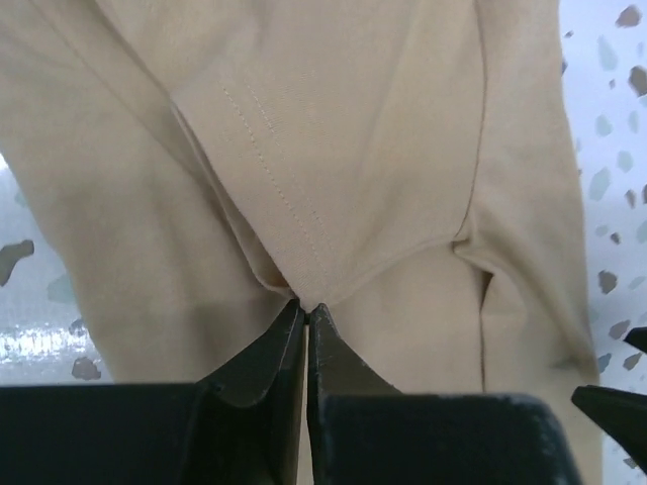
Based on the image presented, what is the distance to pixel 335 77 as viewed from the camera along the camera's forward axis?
0.16 metres

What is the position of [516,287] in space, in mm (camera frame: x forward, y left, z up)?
(213, -101, -23)

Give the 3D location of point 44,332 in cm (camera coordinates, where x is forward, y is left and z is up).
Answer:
(14.6, 10.7, -3.3)

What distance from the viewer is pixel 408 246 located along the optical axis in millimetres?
182

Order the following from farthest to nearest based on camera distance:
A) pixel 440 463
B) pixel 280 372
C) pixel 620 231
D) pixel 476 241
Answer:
1. pixel 620 231
2. pixel 476 241
3. pixel 280 372
4. pixel 440 463

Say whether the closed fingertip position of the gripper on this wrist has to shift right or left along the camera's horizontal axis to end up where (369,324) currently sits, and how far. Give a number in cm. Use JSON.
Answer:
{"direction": "right", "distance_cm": 2.7}

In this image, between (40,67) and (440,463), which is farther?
(40,67)

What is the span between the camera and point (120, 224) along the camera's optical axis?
0.15 m

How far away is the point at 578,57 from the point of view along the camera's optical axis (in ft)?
0.73

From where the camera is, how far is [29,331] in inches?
5.67

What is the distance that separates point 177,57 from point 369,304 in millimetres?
128

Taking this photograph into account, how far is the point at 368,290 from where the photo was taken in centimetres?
18.3

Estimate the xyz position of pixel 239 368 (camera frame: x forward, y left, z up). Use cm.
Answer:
(8.4, 1.9, -2.6)

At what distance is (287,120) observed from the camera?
0.518ft

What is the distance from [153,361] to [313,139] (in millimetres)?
110

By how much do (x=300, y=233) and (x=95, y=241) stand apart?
0.08 metres

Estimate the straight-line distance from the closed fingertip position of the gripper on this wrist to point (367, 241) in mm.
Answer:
45

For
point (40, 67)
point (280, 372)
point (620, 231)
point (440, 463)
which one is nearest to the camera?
point (440, 463)

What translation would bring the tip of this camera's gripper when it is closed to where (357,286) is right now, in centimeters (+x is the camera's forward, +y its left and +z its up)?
(2.9, -2.0, 0.6)

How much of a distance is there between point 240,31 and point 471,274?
0.510 ft

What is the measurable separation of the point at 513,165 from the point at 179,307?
17.7 centimetres

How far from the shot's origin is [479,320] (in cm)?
21.2

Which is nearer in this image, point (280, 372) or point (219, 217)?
point (280, 372)

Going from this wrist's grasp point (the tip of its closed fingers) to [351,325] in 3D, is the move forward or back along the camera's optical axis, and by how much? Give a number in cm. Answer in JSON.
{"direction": "forward", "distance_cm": 3.3}

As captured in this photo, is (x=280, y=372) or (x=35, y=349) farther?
(x=35, y=349)

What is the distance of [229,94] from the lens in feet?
0.48

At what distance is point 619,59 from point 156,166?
268 mm
